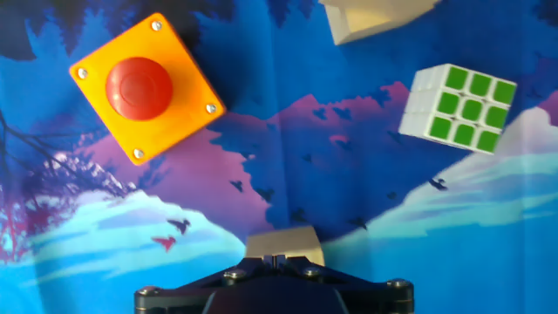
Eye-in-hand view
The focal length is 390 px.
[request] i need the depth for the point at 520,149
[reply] Around 35.1 centimeters
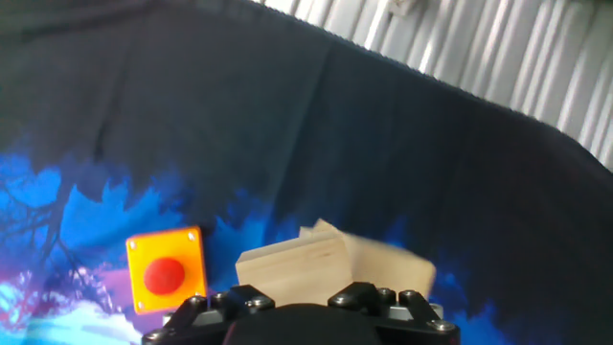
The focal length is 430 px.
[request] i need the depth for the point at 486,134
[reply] Around 58.3 centimeters
